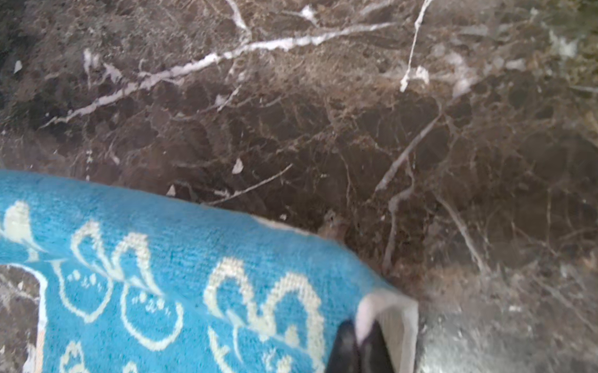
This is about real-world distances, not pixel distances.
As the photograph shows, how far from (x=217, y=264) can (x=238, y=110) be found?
110 mm

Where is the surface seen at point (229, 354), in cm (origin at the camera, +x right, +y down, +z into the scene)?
(-3.1, 7.5, 19.2)

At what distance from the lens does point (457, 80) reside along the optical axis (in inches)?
5.81

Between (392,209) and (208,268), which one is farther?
(392,209)

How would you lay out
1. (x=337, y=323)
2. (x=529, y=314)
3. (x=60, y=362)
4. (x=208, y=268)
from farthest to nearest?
(x=60, y=362), (x=529, y=314), (x=208, y=268), (x=337, y=323)

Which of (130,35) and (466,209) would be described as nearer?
(466,209)

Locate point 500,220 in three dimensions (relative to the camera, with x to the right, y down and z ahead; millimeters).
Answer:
(87, 14, 144)

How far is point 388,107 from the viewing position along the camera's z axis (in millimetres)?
165

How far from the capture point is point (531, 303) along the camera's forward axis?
140mm

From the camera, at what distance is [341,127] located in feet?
0.583

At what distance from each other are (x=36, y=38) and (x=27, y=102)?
0.048 m

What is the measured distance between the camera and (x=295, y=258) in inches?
4.29

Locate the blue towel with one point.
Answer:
(182, 303)

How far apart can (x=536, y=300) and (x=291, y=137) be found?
13.4cm

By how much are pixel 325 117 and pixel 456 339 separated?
0.115m

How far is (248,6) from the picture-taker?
0.202 metres

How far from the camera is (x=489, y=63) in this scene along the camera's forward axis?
0.140m

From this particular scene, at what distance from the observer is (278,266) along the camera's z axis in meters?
0.109
